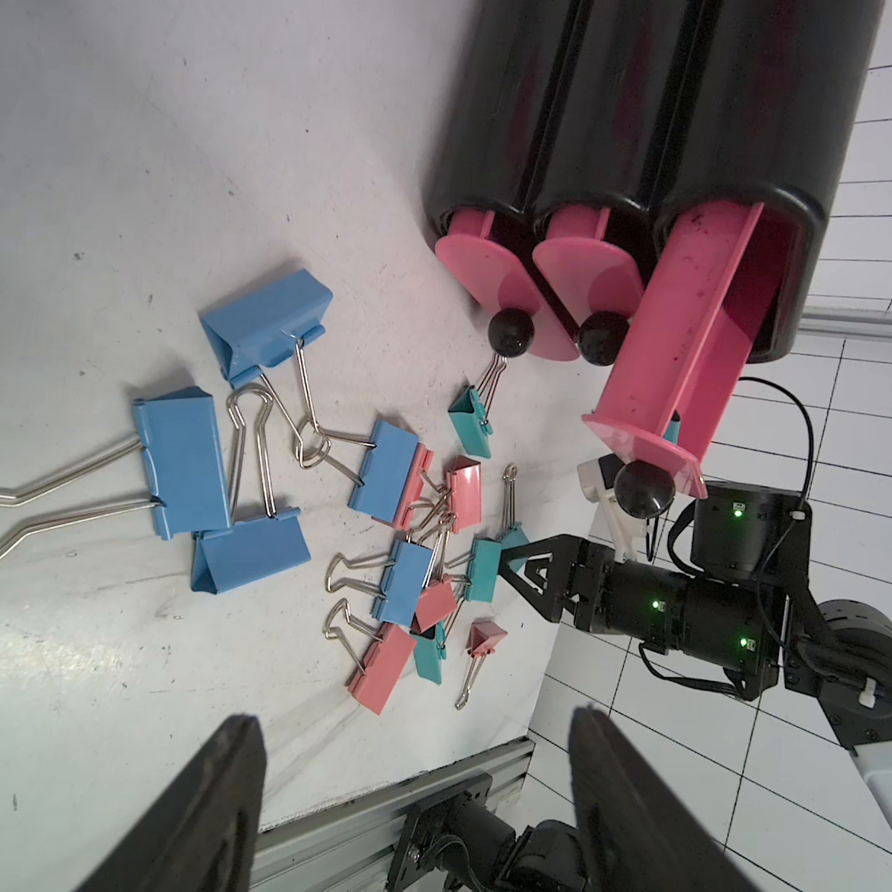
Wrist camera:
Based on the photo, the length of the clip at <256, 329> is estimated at 52 millimetres.
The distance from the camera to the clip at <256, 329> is 194 millimetres.
